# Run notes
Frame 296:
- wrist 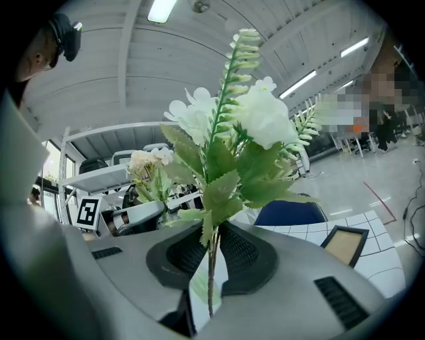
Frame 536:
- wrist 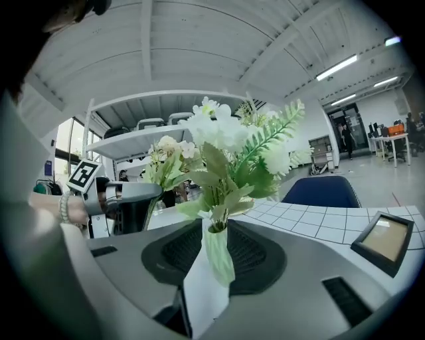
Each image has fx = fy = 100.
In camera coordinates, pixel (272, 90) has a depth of 232.9 cm.
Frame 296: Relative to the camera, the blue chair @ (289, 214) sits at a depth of 41.6 cm.
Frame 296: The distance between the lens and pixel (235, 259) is 7.1 cm.
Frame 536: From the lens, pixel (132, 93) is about 125.0 cm away.
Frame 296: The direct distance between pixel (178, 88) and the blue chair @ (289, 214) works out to 238.3 cm.
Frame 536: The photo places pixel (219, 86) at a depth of 177.1 cm.
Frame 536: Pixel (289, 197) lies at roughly 45.7 cm from the camera.
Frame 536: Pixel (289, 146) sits 388.2 cm from the camera.
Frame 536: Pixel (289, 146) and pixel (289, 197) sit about 476.2 cm from each other.
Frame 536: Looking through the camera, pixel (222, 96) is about 109.1 cm away.
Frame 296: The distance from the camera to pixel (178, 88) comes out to 156.0 cm.
